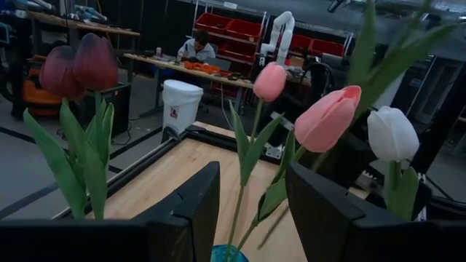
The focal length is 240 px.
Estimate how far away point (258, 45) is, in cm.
346.1
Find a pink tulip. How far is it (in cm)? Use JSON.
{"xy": [337, 108], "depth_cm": 14.6}
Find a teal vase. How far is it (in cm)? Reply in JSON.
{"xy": [219, 249], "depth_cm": 31.4}
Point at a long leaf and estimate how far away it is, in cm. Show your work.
Location: (51, 148)
Opposite edges: (37, 123), (83, 211)
Size in the image = sqrt((83 - 37)**2 + (211 - 123)**2) = 99 px
True size ~ 8.9 cm
Depth = focal length * true size / size in the image = 240 * 8.9 / 99 = 21.6 cm
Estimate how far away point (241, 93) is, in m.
3.095
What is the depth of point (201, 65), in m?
3.004
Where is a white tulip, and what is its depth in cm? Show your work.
Location: (394, 140)
Opposite edges: (379, 110), (402, 159)
Size in the image = sqrt((402 - 379)**2 + (159 - 110)**2) = 54 px
True size ~ 4.6 cm
Depth = focal length * true size / size in the image = 240 * 4.6 / 54 = 20.4 cm
